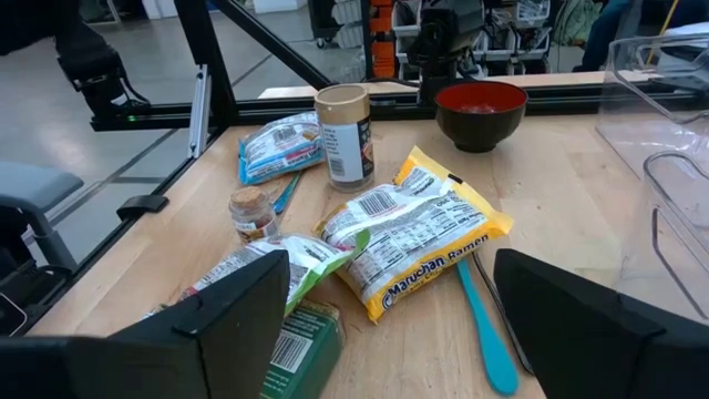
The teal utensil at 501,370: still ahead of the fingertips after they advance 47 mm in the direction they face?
Yes

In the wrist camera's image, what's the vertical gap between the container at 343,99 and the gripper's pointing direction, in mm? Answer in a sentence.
In the eye-in-hand camera, the up/down gap between the gripper's aim and the container at 343,99 is 24 mm up.

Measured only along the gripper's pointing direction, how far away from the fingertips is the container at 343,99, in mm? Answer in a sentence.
The along-axis distance from the fingertips to the container at 343,99 works out to 300 mm.

